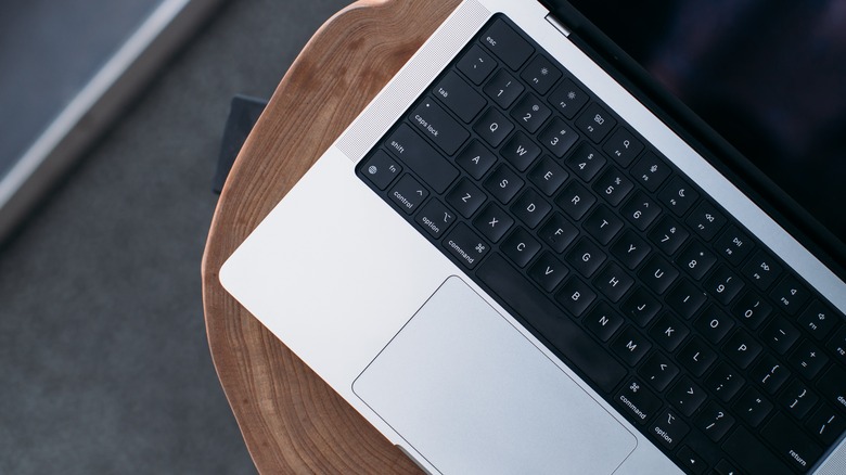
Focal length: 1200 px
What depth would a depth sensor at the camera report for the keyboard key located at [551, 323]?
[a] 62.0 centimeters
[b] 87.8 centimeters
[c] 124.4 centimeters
[a] 62.0 centimeters

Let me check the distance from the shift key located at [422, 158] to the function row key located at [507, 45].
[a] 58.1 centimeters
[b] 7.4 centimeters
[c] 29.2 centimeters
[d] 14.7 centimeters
[b] 7.4 centimeters

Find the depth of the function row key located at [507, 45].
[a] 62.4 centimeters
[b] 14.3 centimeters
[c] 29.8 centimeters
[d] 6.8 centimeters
[a] 62.4 centimeters

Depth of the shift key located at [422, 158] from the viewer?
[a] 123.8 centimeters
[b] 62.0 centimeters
[b] 62.0 centimeters

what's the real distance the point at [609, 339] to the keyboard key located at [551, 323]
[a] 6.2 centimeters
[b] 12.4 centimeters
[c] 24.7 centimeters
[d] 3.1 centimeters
[d] 3.1 centimeters

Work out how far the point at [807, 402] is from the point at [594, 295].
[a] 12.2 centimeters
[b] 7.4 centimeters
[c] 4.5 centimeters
[a] 12.2 centimeters

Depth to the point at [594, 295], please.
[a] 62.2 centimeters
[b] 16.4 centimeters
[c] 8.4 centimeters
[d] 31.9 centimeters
[a] 62.2 centimeters

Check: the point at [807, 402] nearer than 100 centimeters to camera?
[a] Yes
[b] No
[a] Yes

